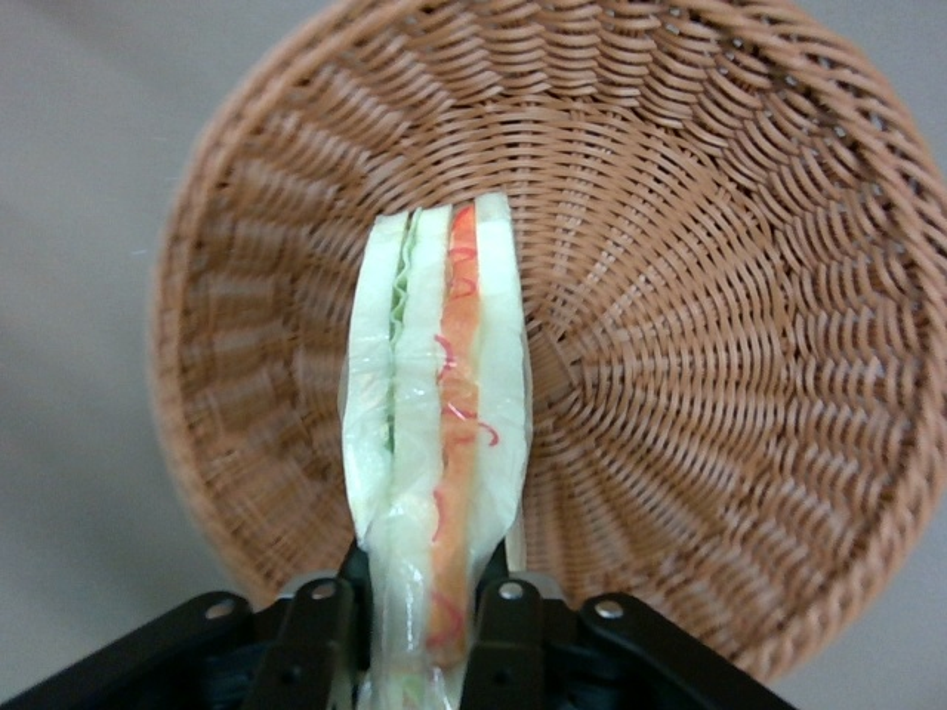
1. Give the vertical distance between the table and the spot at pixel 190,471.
about 52 millimeters
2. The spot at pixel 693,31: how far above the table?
about 49 millimeters
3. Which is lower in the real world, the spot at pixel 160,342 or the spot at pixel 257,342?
the spot at pixel 257,342
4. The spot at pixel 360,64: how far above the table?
about 45 millimeters
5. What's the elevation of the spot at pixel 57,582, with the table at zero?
about 0 millimeters
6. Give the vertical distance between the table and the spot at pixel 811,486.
about 31 millimeters
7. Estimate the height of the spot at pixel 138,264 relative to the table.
about 0 millimeters
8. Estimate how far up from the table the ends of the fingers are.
about 108 millimeters
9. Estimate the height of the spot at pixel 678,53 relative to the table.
about 40 millimeters
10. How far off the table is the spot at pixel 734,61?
about 44 millimeters
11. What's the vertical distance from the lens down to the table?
about 255 millimeters
